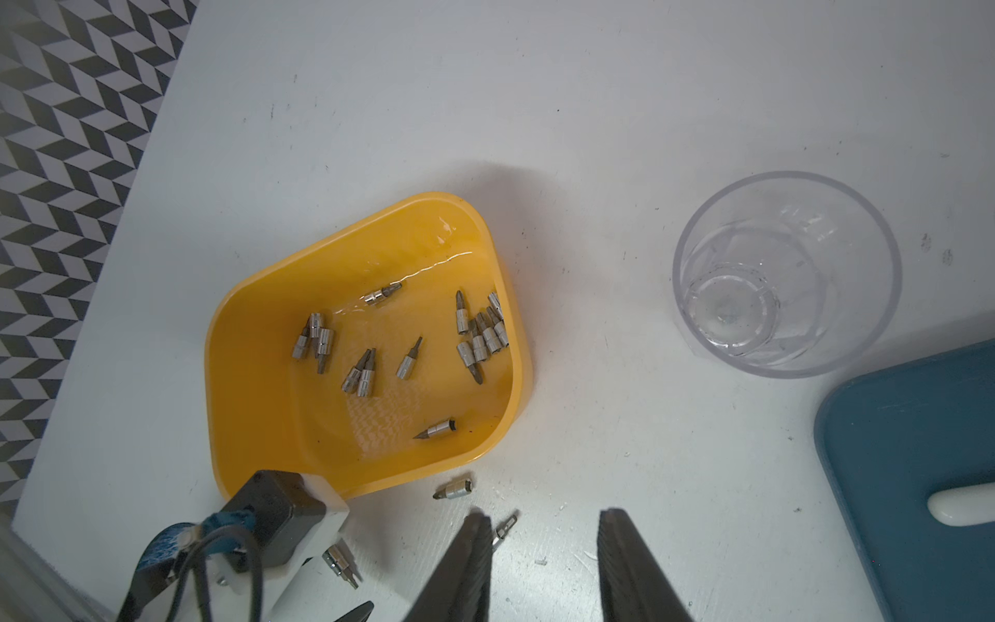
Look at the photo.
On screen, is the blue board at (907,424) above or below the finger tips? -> Above
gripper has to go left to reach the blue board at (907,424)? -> No
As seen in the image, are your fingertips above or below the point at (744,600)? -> Above
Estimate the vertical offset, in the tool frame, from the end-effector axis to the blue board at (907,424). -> Down: 4.9 cm
